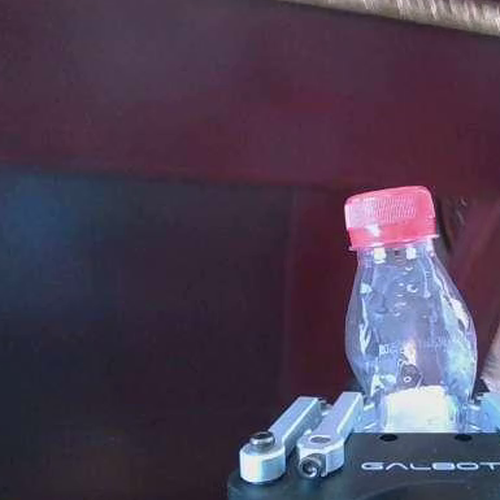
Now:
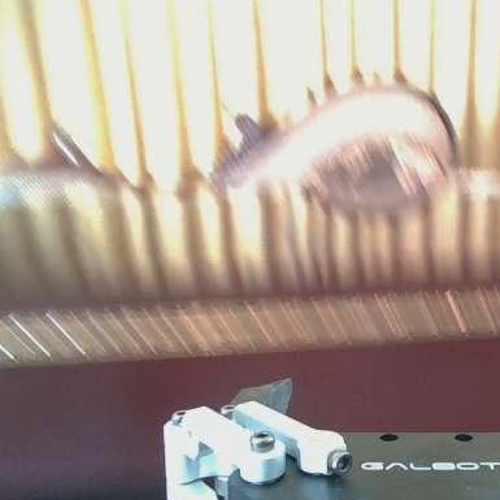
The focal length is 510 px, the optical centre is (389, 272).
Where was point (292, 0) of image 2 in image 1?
out of view
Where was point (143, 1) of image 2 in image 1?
out of view
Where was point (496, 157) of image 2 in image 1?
hidden
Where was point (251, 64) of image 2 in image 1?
out of view
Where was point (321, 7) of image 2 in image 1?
out of view
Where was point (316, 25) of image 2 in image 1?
out of view
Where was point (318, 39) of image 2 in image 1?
out of view
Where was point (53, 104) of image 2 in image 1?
out of view
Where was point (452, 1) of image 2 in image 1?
out of view
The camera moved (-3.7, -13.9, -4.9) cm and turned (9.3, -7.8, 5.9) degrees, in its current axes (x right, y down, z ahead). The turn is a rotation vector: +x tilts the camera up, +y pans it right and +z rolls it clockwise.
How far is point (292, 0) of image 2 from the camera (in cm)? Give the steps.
In image 1: out of view, so can't triangulate
Depth by eye: about 213.9 cm
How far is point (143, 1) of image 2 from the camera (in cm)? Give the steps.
In image 1: out of view, so can't triangulate
Depth by eye: about 211.1 cm
